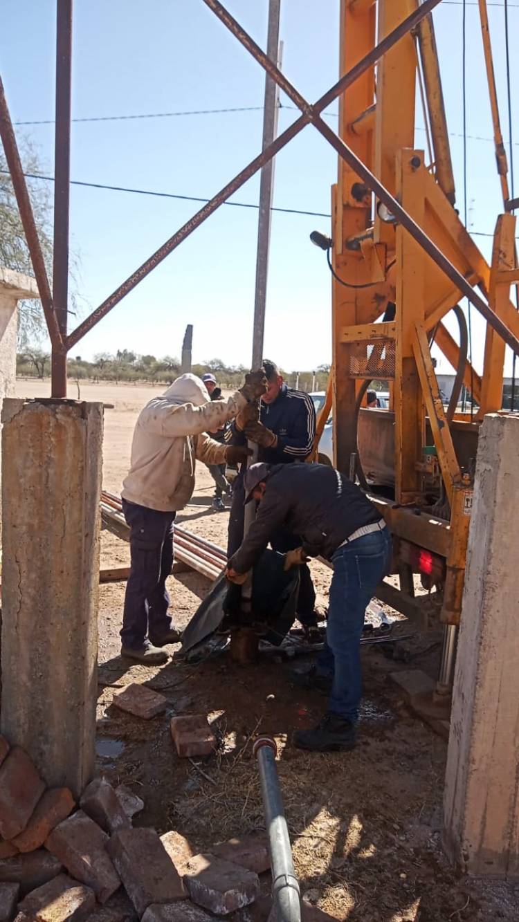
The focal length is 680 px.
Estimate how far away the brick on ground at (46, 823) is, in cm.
265.2
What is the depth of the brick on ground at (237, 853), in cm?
271.9
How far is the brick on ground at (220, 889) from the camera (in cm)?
248.6
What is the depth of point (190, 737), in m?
3.570
